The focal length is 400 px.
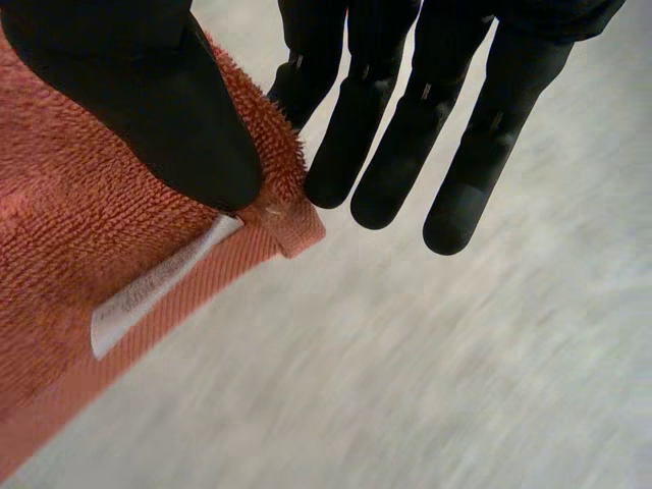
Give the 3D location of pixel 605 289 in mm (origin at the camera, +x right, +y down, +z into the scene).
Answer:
(320, 55, 449)

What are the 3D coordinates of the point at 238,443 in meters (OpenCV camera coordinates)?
(-0.083, 0.202, 0.397)

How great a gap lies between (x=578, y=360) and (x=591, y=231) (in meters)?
0.149

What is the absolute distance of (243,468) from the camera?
1.287ft

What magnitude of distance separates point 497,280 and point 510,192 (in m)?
0.109

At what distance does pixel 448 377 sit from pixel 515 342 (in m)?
0.084

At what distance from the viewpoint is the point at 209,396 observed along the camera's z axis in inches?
15.98

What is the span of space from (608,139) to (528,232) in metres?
0.170

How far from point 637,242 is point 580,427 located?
0.221 metres

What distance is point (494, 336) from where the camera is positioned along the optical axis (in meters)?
0.430

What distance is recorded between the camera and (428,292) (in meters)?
0.438

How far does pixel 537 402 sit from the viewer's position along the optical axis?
0.418 metres

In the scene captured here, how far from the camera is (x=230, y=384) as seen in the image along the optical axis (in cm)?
40.9

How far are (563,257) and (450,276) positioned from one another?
136mm

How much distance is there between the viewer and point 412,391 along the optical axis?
16.29 inches

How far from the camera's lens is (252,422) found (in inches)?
15.82

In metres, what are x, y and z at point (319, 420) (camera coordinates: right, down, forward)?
(-0.003, 0.181, 0.404)

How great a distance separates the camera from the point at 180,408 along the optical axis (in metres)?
0.403
